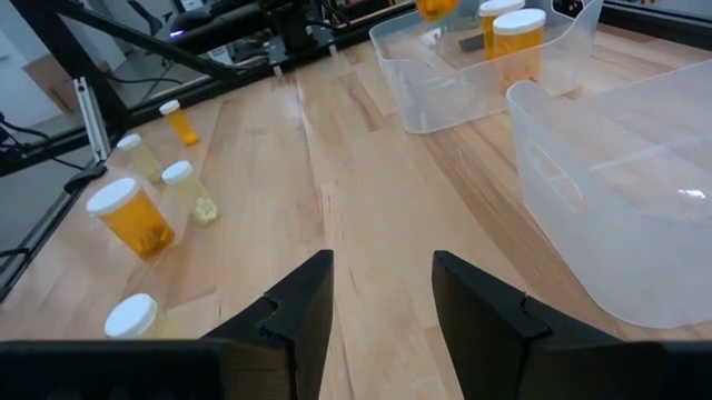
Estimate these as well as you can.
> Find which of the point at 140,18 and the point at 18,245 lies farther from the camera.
The point at 140,18 is farther.
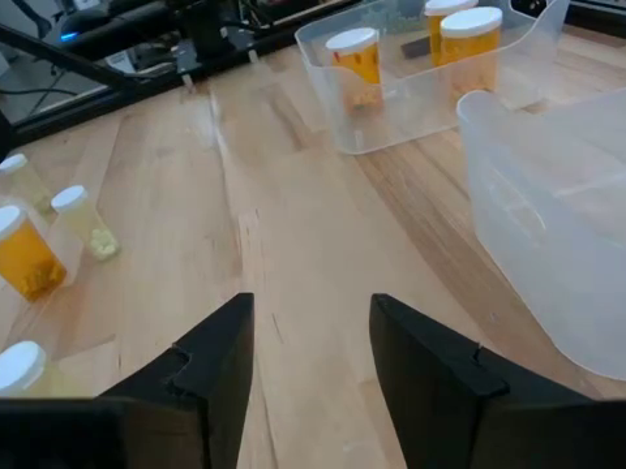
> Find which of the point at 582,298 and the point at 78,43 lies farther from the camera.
The point at 78,43 is farther.
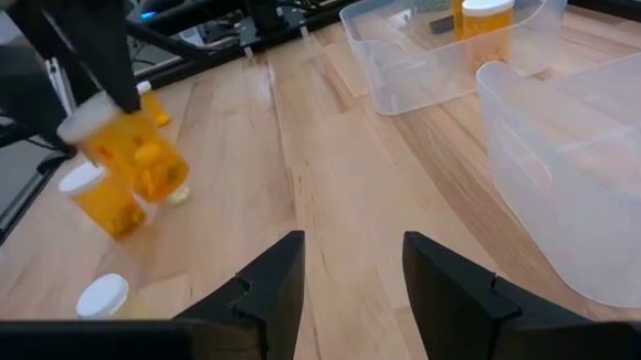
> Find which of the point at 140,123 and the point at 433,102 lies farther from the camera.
The point at 433,102 is farther.
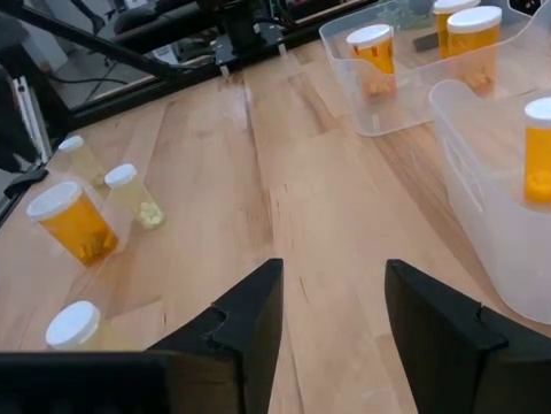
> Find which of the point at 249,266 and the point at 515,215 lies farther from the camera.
The point at 249,266 is farther.
